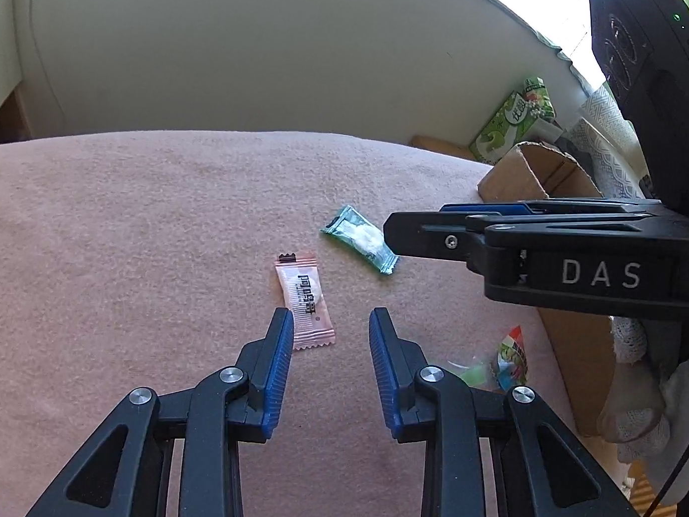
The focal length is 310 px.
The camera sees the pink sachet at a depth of 15.5 centimetres.
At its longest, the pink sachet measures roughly 4.9 centimetres.
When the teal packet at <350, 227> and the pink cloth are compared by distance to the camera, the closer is the pink cloth.
